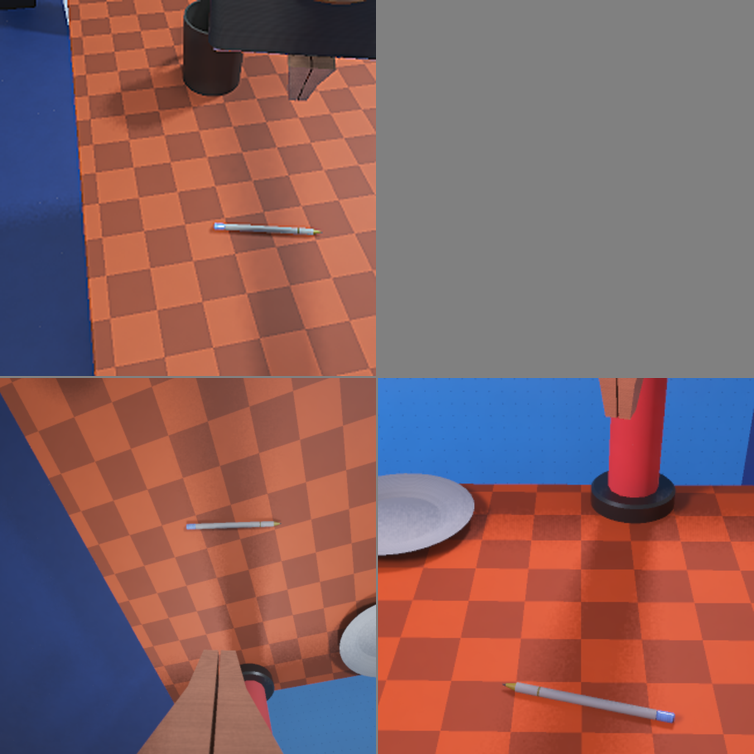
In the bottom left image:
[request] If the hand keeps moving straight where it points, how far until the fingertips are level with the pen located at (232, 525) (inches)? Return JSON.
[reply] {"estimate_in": 8.4}
